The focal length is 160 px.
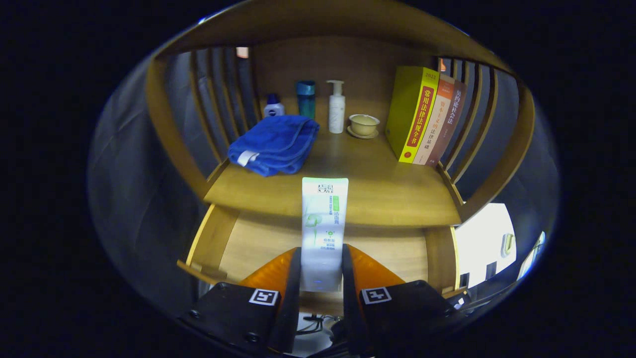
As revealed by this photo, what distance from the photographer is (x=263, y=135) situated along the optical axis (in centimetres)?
34.8

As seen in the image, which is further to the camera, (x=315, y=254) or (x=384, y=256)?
(x=384, y=256)

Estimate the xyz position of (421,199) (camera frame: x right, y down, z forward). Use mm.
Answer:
(220, 36, 318)

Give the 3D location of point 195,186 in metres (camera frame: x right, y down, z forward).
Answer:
(-0.291, 0.002, 0.286)

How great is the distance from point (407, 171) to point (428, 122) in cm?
16.1

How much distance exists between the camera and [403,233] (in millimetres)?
405

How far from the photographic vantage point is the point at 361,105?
1.577ft

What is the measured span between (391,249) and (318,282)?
33.3cm

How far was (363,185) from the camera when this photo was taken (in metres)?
0.35

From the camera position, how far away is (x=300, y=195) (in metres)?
0.32

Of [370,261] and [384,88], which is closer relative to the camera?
[370,261]

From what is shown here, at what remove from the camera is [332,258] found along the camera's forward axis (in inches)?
4.92

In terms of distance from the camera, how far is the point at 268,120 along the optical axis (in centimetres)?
40.5

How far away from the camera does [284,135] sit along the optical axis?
13.78 inches

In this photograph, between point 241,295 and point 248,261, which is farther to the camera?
point 248,261

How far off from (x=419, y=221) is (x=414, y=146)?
22.8cm

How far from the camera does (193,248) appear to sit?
229mm

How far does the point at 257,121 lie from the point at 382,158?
1.437ft

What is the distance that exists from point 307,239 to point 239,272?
32.7 centimetres

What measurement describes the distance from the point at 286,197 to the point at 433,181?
0.37 m

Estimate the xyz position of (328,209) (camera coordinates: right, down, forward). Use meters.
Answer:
(0.005, 0.023, 0.132)

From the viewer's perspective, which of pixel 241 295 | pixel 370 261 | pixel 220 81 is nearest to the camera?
pixel 241 295

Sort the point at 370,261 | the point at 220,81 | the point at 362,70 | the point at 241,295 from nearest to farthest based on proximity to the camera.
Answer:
1. the point at 241,295
2. the point at 370,261
3. the point at 220,81
4. the point at 362,70
